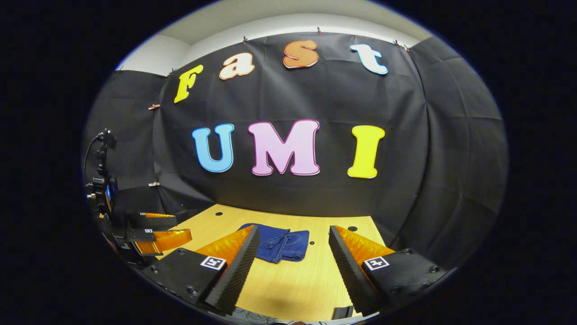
Seen from the camera, point (204, 185) lies at a depth of 900 millimetres.
From the lens, point (397, 154) is about 583 millimetres away.
Seen from the camera, point (360, 183) lies at a depth of 675 millimetres.
Depth-wise, point (211, 230) exceeds point (215, 258) by 600 millimetres.
The depth of point (277, 75) is 608 millimetres.
